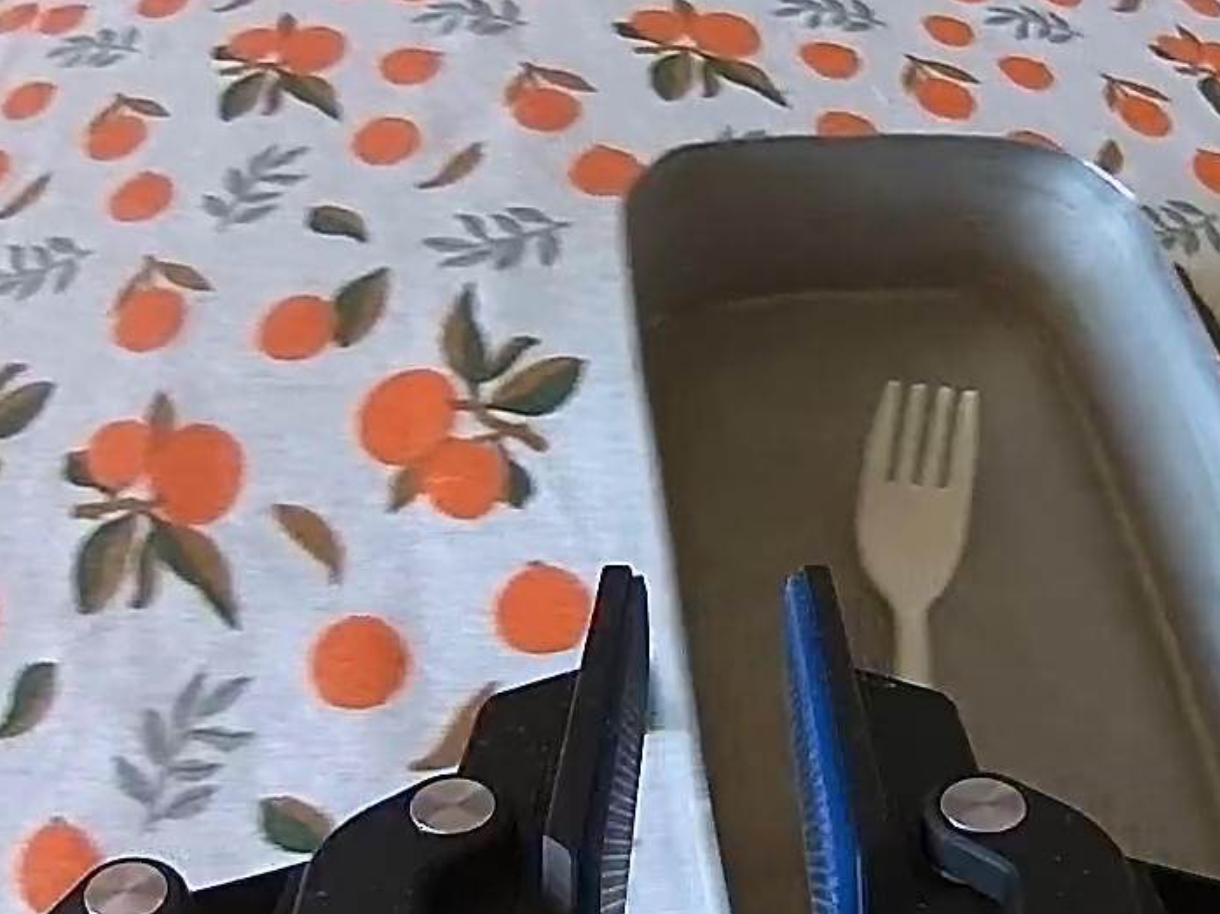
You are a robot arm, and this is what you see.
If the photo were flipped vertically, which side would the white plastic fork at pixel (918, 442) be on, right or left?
Right.
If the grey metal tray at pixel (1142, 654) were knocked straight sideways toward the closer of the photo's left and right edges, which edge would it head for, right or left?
Right.
